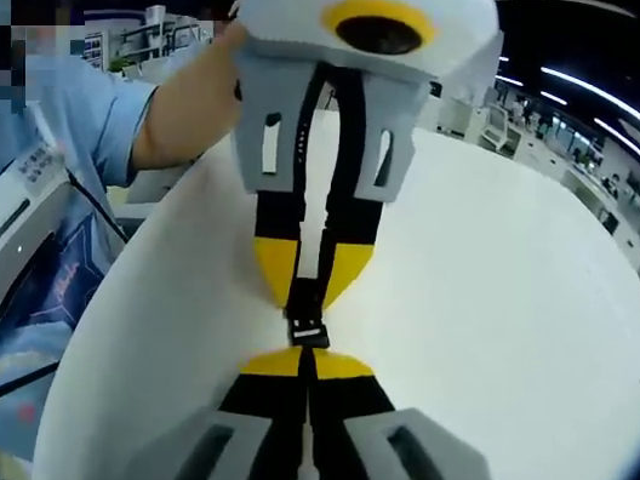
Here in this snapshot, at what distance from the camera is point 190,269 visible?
15.7cm

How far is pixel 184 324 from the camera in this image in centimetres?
12.6

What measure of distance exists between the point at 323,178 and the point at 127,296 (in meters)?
0.224

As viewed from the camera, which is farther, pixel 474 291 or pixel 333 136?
pixel 333 136

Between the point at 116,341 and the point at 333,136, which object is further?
the point at 333,136

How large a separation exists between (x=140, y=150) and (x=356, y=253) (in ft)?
0.820

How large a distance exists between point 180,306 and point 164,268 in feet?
0.119

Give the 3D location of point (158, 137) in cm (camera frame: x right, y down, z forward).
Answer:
(-16.4, -10.5, 20.8)

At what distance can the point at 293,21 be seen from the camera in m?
0.046

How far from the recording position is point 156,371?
0.100 metres

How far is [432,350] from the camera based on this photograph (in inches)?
5.33

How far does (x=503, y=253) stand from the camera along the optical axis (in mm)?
224

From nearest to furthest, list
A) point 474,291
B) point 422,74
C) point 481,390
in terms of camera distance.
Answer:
point 422,74 < point 481,390 < point 474,291

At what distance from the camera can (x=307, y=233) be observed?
0.204 meters

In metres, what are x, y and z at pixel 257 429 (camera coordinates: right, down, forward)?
(-0.016, 0.050, 0.052)

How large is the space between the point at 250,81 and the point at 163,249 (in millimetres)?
146

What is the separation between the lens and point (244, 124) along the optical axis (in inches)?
3.19

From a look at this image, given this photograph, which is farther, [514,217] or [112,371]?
[514,217]

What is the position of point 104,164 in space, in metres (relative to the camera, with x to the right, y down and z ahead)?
(-0.229, -0.082, 0.192)

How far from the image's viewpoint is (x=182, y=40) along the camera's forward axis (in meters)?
2.719

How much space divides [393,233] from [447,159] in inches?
12.03

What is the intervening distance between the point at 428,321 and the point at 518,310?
10.2 centimetres

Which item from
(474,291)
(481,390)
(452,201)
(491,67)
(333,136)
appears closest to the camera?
(481,390)
